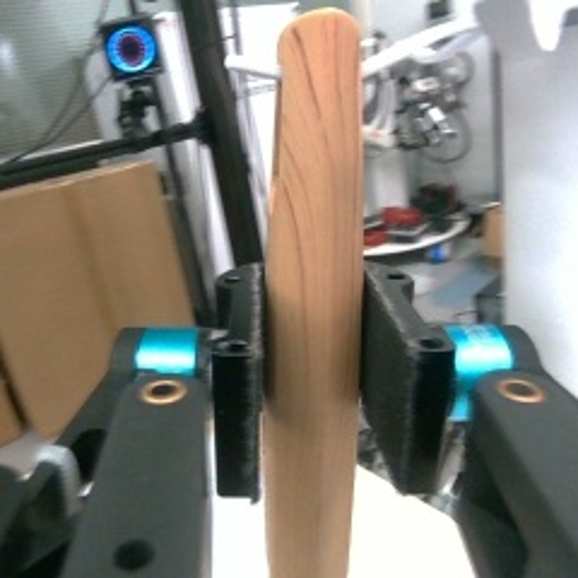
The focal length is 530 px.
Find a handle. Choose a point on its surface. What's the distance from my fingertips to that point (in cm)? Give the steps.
Where the fingertips would meet: at (296, 318), depth: about 11.2 cm
Handle: at (311, 299), depth: about 9.6 cm
Forward = object depth - fingertip depth = 9.6 - 11.2 = -1.6 cm
Right of the fingertips: about 0.2 cm
Down from the fingertips: about -0.4 cm
Distance = sqrt(forward^2 + right^2 + down^2) = sqrt((-1.6)^2 + 0.2^2 + (-0.4)^2) = 1.7 cm
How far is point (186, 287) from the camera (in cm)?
224.3
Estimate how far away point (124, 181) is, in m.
2.025
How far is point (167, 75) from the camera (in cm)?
137.8
